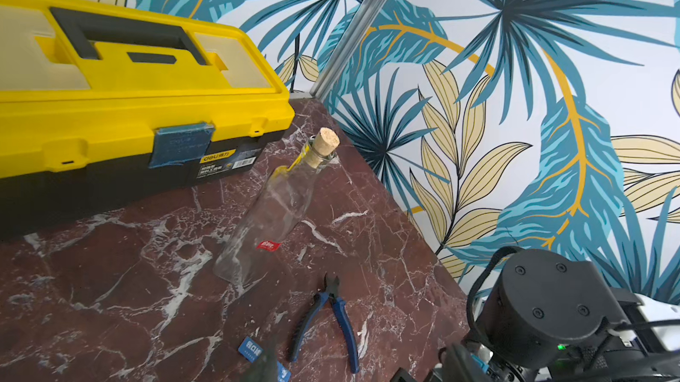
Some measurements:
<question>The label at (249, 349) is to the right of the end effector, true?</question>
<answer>No.</answer>
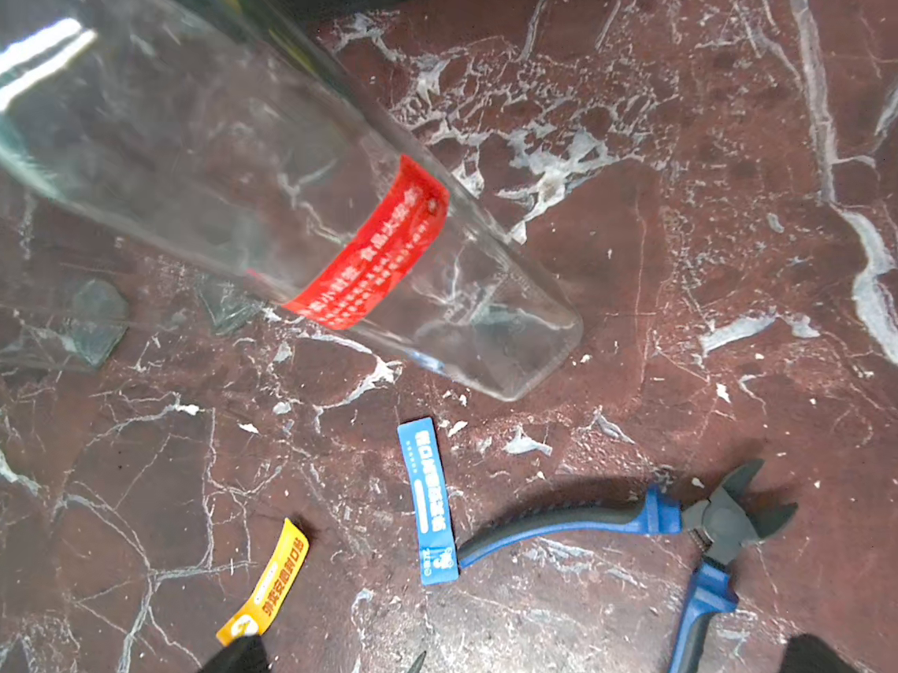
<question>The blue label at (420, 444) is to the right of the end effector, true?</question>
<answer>No.</answer>
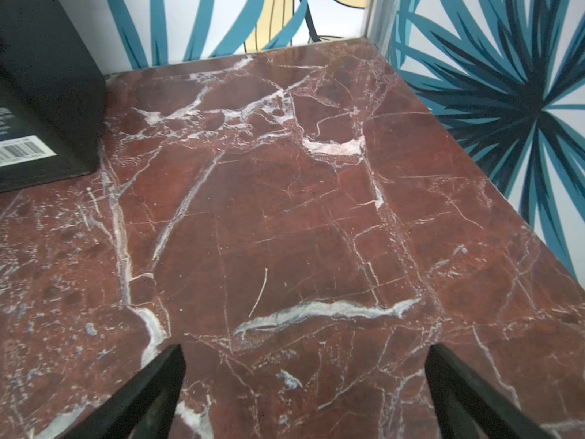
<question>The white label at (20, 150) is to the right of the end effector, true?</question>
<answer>No.</answer>
